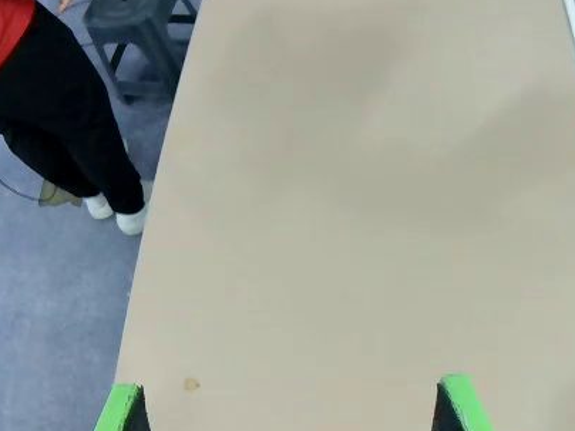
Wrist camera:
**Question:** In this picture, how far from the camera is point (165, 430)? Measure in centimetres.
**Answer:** 57.2 centimetres.

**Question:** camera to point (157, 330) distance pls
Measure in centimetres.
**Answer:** 61.9 centimetres.

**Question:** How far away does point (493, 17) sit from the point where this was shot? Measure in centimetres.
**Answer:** 72.5 centimetres.

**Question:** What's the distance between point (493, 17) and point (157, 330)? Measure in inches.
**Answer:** 26.4 inches.

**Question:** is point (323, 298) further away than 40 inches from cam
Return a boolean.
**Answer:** False

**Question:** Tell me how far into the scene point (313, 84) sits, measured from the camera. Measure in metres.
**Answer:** 0.718 metres.

